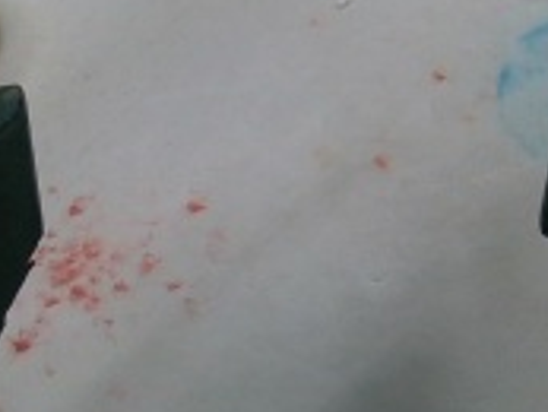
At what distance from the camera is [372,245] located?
0.152 m

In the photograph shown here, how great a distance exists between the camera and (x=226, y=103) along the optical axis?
0.184m

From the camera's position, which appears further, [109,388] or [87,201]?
[87,201]

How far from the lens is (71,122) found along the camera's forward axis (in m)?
0.194

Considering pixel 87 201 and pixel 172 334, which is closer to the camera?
pixel 172 334

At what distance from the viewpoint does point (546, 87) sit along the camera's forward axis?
16.4 cm

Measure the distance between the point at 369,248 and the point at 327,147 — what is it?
3.0 cm

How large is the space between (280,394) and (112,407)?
0.036 meters

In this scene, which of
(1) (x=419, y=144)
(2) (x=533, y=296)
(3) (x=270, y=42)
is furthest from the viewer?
(3) (x=270, y=42)

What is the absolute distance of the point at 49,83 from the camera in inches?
8.07

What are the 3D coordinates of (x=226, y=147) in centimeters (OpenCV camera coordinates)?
(-1.2, -1.5, 17.6)

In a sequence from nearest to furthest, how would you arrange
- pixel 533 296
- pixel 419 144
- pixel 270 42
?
pixel 533 296, pixel 419 144, pixel 270 42

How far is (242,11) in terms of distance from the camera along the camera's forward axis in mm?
203

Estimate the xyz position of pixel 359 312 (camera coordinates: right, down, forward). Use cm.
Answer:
(1.8, 2.2, 14.4)

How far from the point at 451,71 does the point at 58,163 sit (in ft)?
0.350

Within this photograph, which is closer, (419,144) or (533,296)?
(533,296)

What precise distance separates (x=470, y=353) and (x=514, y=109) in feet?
0.202

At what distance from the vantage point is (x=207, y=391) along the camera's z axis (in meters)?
0.142

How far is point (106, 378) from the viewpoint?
0.488 ft

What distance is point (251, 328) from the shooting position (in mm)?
148

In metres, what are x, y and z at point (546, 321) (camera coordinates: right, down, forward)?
(0.052, 0.022, 0.135)

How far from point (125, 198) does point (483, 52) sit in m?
0.098

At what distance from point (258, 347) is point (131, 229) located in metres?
0.046
